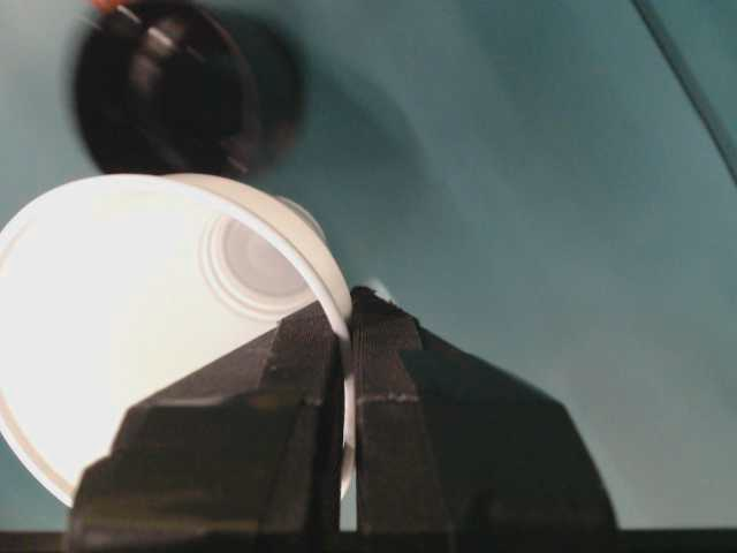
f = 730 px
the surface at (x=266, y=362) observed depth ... 8 cm
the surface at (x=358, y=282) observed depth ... 33 cm
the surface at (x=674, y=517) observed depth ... 33 cm
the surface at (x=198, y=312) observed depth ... 17 cm
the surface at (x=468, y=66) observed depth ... 29 cm
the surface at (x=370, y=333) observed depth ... 10 cm
